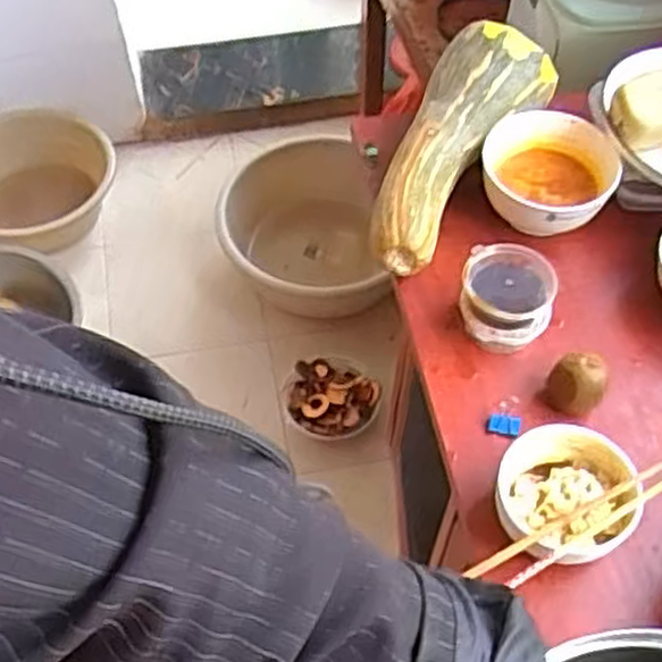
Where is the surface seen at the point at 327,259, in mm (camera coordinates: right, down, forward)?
(-6, -137, 1689)

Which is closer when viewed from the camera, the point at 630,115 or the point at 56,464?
the point at 56,464

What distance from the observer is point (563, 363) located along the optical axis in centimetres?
70.0

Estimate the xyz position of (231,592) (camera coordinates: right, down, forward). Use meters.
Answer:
(-0.031, 0.080, 0.255)

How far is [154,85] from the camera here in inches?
74.66

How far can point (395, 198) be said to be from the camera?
0.765 meters

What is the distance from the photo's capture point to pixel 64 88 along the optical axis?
5.805 feet

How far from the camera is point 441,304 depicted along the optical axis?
78.1 centimetres

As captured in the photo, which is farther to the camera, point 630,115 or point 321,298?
point 321,298

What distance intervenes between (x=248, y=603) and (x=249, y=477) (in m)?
0.040

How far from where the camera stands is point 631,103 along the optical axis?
2.529 ft

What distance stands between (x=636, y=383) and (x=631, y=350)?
0.035 m

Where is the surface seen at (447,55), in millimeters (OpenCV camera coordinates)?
(114, -265, 852)

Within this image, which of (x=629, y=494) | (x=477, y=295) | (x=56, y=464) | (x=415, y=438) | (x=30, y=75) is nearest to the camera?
(x=56, y=464)

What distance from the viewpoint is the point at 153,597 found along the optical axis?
0.234 meters

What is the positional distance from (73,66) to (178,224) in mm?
358

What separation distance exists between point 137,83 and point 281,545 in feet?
5.747

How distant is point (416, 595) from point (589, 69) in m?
0.901

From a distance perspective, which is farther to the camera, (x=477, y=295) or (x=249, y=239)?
(x=249, y=239)

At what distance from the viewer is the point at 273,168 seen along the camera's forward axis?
5.643 feet

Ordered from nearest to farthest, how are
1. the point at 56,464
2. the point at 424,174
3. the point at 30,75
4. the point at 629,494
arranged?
the point at 56,464 → the point at 629,494 → the point at 424,174 → the point at 30,75

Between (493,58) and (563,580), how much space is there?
0.482 meters

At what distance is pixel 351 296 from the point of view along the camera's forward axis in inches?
57.45
